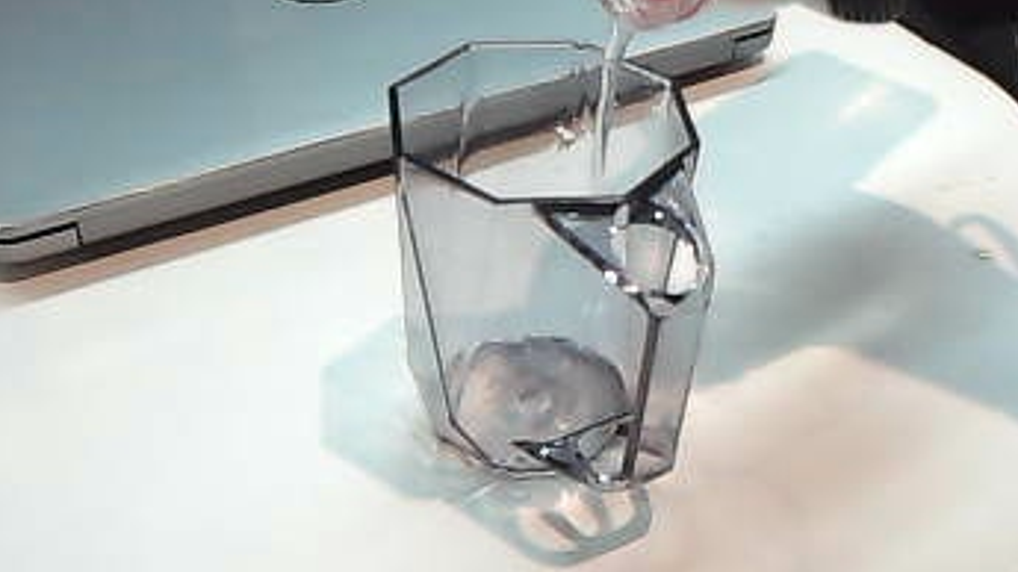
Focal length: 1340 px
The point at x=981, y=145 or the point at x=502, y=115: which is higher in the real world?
the point at x=502, y=115
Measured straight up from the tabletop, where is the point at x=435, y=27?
approximately 2.2 cm
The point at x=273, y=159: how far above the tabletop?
approximately 1.9 cm
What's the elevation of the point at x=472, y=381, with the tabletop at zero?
approximately 3.8 cm
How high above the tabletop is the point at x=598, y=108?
approximately 8.9 cm
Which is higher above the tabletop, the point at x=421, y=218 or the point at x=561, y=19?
the point at x=421, y=218
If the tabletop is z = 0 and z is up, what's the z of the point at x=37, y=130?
approximately 2.2 cm
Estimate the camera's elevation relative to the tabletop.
approximately 28.6 cm
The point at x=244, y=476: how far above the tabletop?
approximately 0.0 cm
